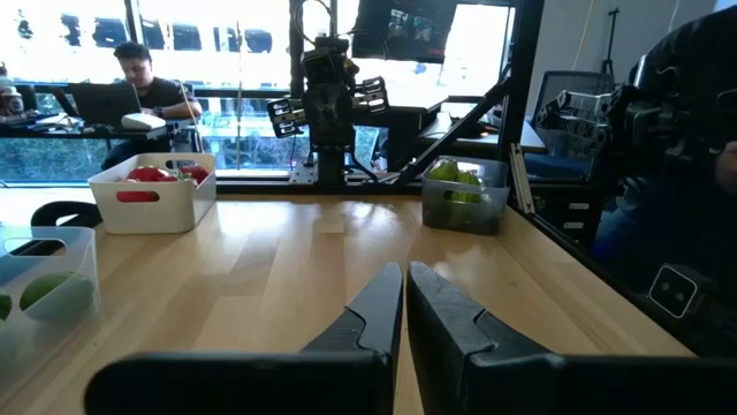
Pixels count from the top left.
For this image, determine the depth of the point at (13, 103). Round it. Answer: approx. 2.0m
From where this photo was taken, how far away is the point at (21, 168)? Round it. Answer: approx. 3.1m
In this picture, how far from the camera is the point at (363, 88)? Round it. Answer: approx. 0.6m
